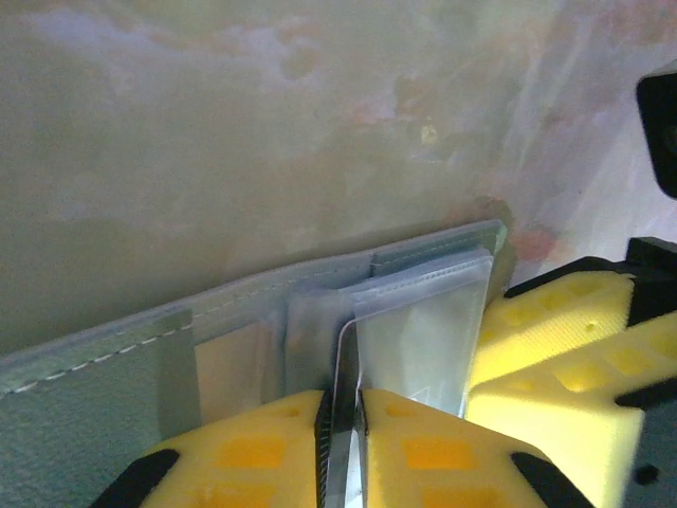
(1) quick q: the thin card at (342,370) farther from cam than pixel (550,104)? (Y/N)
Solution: N
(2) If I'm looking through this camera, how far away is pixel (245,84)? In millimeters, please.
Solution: Roughly 67 millimeters from the viewpoint.
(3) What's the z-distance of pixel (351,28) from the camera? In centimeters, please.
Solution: Approximately 7.7 centimeters.
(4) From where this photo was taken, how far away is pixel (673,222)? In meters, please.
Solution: Somewhere near 0.325 meters.
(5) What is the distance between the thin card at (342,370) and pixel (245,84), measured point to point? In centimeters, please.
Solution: Roughly 6.1 centimeters in a straight line.
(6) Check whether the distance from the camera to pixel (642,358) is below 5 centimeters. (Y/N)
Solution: N
